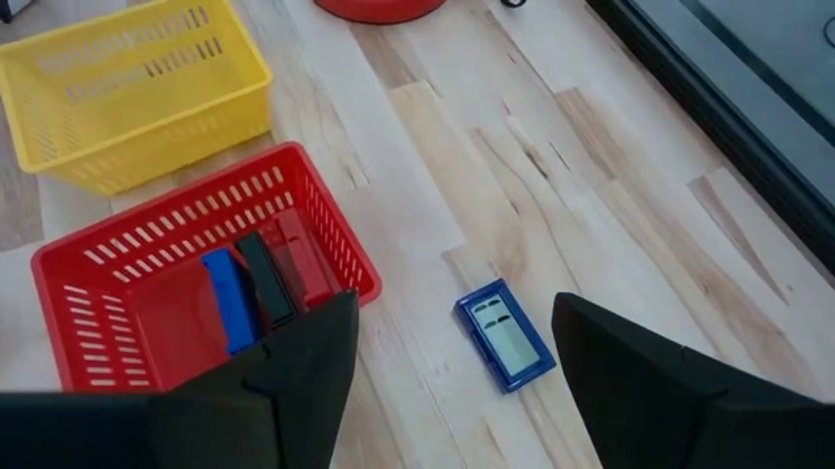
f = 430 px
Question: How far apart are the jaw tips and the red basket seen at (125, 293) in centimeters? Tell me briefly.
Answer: Roughly 25.1 cm.

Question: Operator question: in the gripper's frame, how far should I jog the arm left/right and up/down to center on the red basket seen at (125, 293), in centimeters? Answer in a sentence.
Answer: Move 19.5 cm to the left and 7.1 cm down.

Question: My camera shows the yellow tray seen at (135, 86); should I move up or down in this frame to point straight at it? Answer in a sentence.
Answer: Move the hand up.

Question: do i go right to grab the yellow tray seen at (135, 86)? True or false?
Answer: false

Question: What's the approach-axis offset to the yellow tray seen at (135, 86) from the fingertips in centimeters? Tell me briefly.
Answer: Estimated 25.7 cm.

